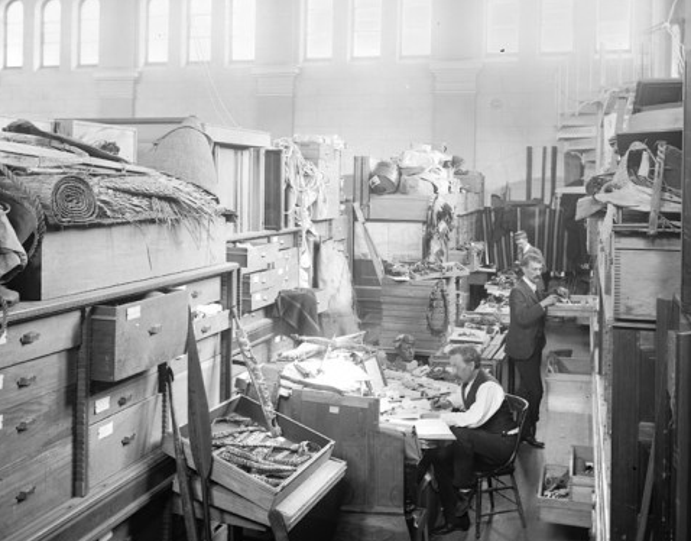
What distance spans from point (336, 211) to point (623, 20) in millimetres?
10500

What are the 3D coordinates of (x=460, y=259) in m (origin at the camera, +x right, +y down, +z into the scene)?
(1.83, -0.17, 12.28)

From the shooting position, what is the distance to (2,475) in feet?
10.6

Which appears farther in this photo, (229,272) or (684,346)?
(229,272)

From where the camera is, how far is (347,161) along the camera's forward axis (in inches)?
440

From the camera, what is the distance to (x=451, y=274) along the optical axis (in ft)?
33.9

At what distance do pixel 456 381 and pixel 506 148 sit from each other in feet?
37.0

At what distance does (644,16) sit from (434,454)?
44.2 feet

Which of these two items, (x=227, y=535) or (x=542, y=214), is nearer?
(x=227, y=535)

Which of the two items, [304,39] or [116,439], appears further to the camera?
[304,39]

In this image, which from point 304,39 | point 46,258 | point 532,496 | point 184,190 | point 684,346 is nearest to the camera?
point 684,346

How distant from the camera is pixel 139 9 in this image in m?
19.3

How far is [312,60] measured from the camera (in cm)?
1851

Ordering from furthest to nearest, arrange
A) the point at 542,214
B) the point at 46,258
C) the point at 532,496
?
the point at 542,214 > the point at 532,496 > the point at 46,258

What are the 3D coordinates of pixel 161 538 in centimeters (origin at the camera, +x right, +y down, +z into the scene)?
(-106, 155, 449)

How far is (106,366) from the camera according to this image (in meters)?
3.69

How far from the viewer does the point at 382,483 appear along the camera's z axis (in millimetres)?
5125

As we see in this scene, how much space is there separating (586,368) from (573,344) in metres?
1.45

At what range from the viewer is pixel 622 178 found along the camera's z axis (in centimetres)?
395

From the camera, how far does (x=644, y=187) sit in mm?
3793

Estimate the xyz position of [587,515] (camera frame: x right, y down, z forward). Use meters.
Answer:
(1.75, 1.77, 5.58)

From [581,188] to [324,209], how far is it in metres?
6.96

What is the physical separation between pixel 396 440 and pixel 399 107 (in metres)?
13.9
